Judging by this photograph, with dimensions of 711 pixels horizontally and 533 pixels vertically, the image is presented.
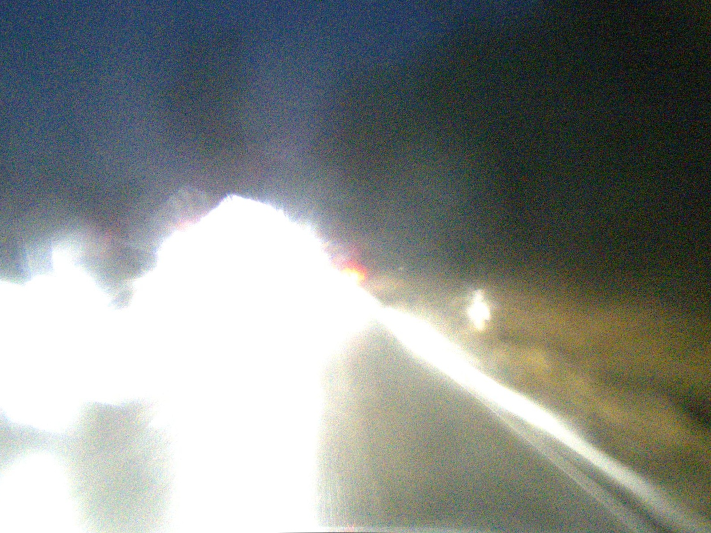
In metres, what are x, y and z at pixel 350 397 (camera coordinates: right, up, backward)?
(-0.05, -1.42, -8.15)

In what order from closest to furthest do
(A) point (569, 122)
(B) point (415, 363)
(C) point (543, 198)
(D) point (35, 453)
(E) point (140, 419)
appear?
(D) point (35, 453), (E) point (140, 419), (B) point (415, 363), (A) point (569, 122), (C) point (543, 198)

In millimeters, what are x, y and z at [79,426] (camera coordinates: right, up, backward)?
(-2626, -1450, -6761)

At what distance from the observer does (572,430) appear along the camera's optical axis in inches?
254

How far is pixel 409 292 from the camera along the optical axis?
97.4ft

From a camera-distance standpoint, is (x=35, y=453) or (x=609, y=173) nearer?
(x=35, y=453)

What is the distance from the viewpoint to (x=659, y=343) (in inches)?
341

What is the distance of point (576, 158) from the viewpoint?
24.5m

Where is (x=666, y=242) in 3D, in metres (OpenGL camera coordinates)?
(5.69, 0.42, -13.29)

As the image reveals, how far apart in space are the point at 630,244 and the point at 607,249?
24.1 inches

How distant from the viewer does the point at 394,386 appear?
899 cm

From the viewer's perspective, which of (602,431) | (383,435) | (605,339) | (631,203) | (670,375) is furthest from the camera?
(631,203)

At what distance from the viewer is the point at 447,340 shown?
43.1 ft

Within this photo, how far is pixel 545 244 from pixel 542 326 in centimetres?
903

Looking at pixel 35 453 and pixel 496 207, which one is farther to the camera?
pixel 496 207

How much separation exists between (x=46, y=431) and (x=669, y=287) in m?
8.37

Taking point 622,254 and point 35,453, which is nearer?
point 35,453

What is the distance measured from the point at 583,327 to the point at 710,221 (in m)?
3.55

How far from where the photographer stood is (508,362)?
9.68m

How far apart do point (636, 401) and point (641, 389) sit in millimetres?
1202

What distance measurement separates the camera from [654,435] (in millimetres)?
5504

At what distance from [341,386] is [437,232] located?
34.9m

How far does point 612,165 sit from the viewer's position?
23007 mm
